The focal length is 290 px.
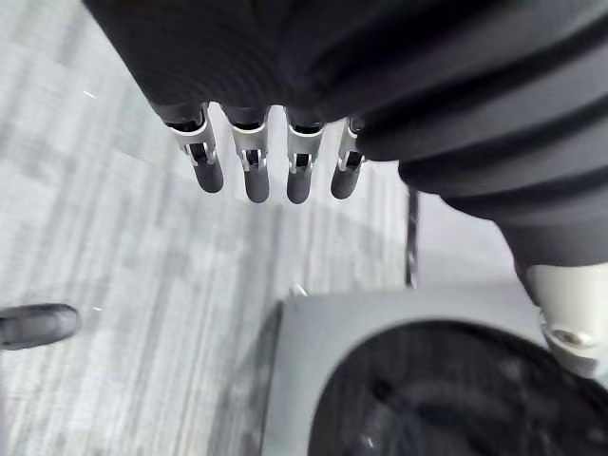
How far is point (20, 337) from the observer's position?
0.450 m

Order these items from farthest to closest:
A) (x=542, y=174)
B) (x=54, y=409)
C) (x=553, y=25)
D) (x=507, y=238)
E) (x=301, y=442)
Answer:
(x=301, y=442)
(x=54, y=409)
(x=507, y=238)
(x=542, y=174)
(x=553, y=25)

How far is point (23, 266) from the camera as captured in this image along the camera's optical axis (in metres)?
0.474

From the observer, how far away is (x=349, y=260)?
929mm

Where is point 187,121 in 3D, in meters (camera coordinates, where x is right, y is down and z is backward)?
(-0.048, -0.046, -0.112)

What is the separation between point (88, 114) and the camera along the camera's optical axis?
572 millimetres

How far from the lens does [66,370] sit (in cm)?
48.2

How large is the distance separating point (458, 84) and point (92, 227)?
65.0cm

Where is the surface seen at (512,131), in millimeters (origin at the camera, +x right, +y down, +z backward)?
(57, -30, -80)

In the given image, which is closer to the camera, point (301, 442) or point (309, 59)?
point (309, 59)

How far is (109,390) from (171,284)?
20.8cm

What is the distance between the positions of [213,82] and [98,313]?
60.3 cm

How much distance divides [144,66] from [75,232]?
0.603m

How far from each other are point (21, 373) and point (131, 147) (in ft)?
1.458

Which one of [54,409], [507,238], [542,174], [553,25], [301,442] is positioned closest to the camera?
[553,25]

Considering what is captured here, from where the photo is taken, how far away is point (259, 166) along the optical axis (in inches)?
6.52

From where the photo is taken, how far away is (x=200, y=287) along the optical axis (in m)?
0.637

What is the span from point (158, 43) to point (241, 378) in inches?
27.67

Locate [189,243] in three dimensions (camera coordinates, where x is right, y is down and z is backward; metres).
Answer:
(-0.271, 0.013, -0.641)

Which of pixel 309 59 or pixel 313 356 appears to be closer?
pixel 309 59

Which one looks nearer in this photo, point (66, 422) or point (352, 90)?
point (352, 90)

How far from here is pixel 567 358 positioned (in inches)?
7.71

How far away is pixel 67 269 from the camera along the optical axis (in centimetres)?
50.9
